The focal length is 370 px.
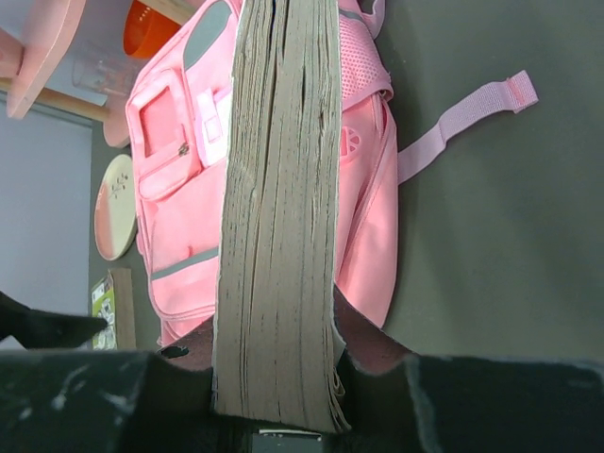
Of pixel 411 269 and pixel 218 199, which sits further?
pixel 218 199

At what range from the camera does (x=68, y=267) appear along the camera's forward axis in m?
0.837

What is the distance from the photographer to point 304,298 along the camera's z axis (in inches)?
3.27

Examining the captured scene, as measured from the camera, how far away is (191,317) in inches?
14.97

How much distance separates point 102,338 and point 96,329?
32.6cm

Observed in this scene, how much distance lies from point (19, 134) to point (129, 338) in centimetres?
58.2

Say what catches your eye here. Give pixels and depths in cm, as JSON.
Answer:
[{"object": "bag strap", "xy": [462, 118], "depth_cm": 28.6}]

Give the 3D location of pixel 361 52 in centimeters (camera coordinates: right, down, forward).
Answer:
(4.7, -13.7, 28.5)

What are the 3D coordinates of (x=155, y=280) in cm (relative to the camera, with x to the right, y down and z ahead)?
(-17.3, 6.0, 43.4)

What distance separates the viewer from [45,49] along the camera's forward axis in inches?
18.79

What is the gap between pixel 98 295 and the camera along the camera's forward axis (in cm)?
69.5

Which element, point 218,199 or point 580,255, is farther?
point 218,199

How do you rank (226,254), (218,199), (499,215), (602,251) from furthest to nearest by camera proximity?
(218,199)
(499,215)
(602,251)
(226,254)

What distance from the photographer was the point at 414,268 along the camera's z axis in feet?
0.995

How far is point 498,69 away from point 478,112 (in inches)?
1.39

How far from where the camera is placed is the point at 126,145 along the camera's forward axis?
0.758 meters

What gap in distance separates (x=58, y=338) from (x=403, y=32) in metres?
0.454

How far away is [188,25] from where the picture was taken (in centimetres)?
43.6
